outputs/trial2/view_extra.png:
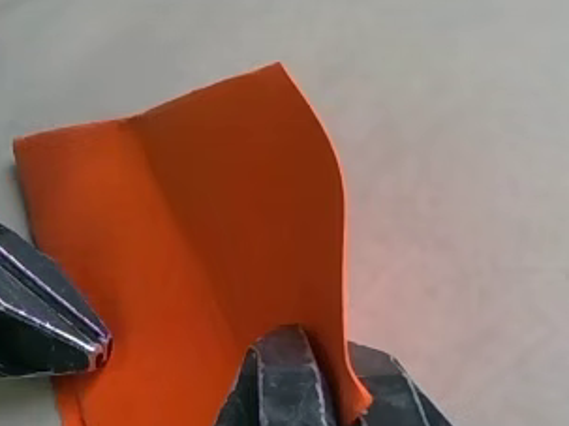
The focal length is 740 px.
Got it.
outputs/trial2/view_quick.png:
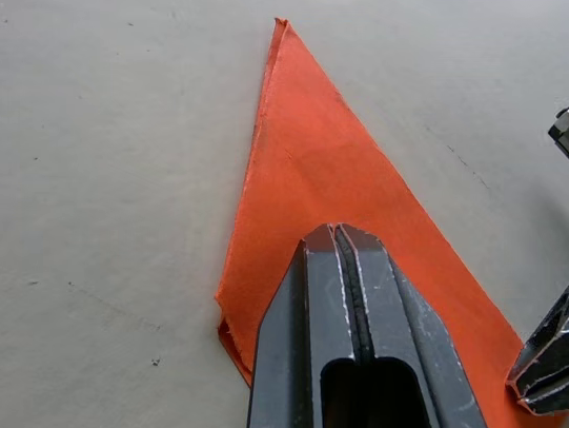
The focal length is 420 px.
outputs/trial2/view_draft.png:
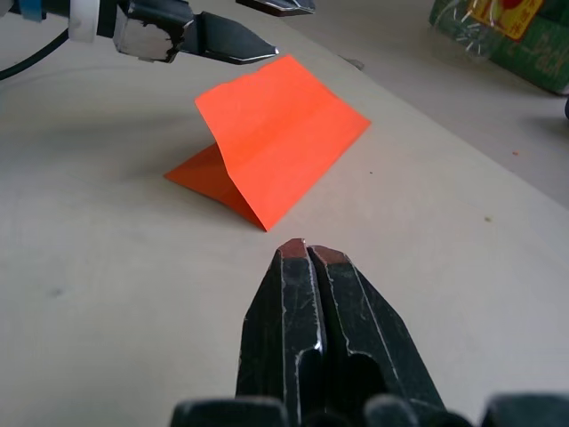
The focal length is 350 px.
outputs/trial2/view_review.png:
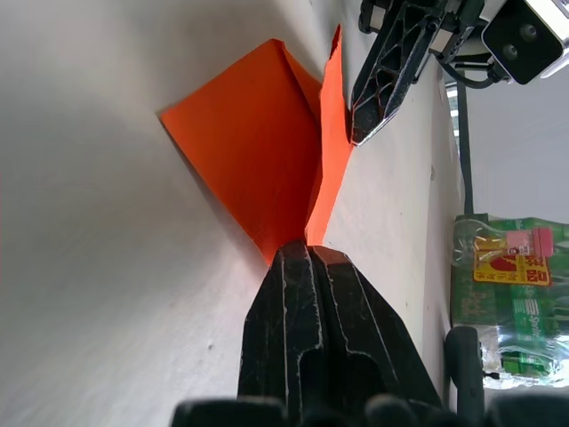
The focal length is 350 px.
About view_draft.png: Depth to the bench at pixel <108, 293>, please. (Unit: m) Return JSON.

{"value_m": 0.143}

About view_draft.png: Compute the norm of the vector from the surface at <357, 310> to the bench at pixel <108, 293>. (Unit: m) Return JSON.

{"value_m": 0.117}

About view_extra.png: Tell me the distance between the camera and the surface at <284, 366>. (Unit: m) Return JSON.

{"value_m": 0.081}

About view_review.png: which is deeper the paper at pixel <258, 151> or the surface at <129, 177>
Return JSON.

{"value": "paper at pixel <258, 151>"}

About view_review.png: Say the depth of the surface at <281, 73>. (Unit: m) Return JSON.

{"value_m": 0.132}

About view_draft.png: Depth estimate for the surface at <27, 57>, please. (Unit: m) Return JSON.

{"value_m": 0.259}

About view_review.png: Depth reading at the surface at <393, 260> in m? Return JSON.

{"value_m": 0.245}

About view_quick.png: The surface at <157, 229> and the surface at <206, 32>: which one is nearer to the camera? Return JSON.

{"value": "surface at <157, 229>"}

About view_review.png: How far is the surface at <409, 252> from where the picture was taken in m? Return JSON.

{"value_m": 0.285}

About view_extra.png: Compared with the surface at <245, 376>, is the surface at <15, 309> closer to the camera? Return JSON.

{"value": false}

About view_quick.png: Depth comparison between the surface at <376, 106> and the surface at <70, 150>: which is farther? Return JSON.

{"value": "surface at <376, 106>"}

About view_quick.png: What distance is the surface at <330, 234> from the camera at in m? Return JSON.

{"value_m": 0.082}

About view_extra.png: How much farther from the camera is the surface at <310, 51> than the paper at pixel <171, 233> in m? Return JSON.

{"value_m": 0.023}

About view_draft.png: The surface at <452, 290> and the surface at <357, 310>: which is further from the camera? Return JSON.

{"value": "surface at <452, 290>"}

